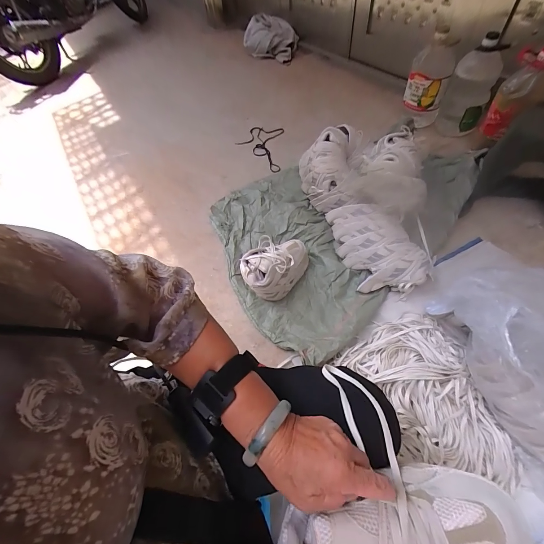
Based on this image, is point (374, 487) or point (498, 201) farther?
point (498, 201)

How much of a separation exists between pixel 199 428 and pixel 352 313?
0.582m

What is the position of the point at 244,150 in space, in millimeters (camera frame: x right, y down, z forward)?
(-137, -613, 1409)

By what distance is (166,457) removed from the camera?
0.270 meters

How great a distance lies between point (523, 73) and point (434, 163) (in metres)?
0.355

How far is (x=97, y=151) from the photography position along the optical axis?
5.283ft

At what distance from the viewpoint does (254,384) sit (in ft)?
0.919

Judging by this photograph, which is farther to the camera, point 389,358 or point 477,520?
point 389,358

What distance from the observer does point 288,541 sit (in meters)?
0.265

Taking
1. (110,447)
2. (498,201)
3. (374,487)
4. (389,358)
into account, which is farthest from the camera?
(498,201)

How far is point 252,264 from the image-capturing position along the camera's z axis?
0.800 m

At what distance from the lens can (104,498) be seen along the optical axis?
0.175 meters

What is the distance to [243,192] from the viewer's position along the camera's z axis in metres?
1.114

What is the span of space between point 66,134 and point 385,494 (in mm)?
2402

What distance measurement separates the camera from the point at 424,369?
646 millimetres

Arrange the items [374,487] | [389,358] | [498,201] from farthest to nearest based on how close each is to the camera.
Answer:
[498,201], [389,358], [374,487]

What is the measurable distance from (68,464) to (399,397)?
60.8 centimetres

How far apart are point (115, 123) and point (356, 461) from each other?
2193 mm

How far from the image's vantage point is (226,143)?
1486 millimetres

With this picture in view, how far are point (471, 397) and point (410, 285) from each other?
0.993ft

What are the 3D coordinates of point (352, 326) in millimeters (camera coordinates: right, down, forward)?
(218, 148, 761)

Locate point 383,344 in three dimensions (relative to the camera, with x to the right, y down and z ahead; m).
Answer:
(0.291, 0.188, 0.732)

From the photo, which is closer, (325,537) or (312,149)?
(325,537)
